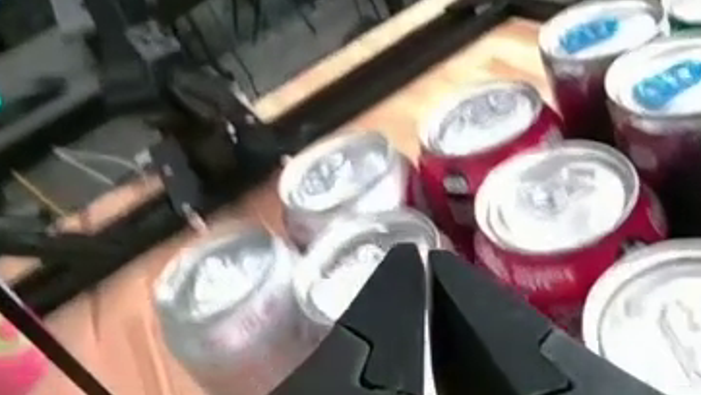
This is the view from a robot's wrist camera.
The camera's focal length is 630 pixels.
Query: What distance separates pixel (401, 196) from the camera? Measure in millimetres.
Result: 257 millimetres
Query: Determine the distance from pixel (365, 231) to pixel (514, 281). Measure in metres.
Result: 0.060 metres
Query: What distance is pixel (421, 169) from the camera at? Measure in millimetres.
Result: 270 millimetres
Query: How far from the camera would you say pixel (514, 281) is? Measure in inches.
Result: 7.8 inches
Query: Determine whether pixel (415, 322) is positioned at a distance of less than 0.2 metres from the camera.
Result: yes
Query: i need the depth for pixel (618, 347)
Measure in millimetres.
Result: 155 millimetres
